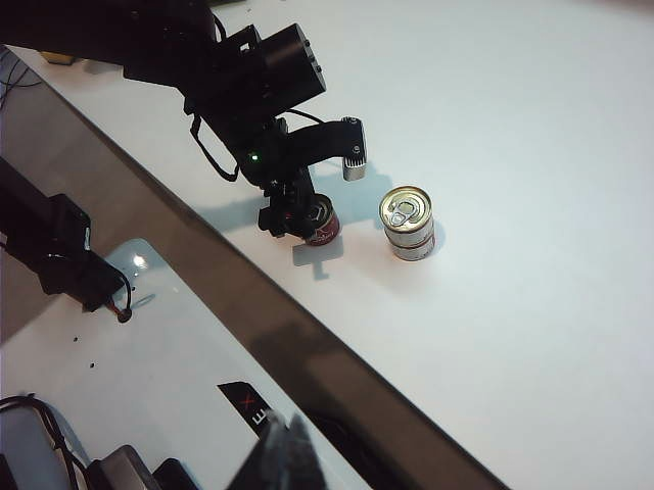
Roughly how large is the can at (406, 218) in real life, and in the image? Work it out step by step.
Actual size ≈ 8.3 cm
Edge pixels: (403, 187), (410, 259)
Size in the image = √((410 - 403)² + (259 - 187)²) = 72 px
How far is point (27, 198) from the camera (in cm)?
47.4
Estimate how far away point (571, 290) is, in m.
0.468
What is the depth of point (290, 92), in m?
0.397
